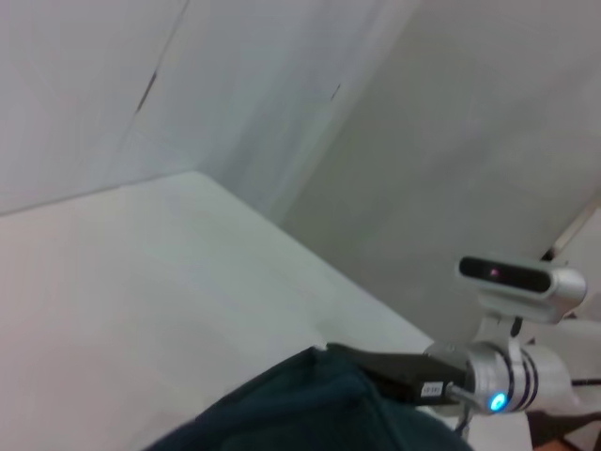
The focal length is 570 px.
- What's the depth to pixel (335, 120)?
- 1.50 metres.
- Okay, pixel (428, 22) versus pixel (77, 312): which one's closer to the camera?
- Pixel (77, 312).
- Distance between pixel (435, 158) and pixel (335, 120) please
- 0.34 metres.
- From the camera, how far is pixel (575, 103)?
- 1.53 metres.
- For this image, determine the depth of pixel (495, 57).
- 1.54 metres.
